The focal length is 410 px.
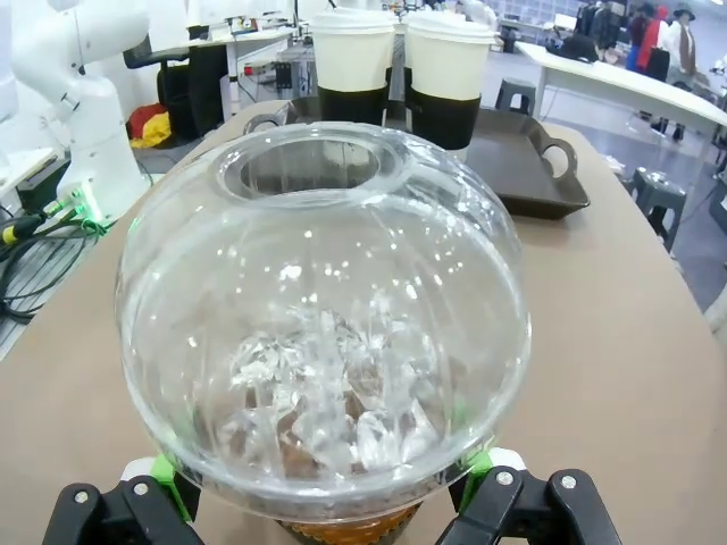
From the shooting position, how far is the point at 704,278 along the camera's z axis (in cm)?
127.2

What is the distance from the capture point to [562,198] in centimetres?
36.2

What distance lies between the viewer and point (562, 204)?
327 millimetres

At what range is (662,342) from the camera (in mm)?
215

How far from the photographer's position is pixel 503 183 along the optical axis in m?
0.404

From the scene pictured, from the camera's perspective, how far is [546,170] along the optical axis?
1.353 feet
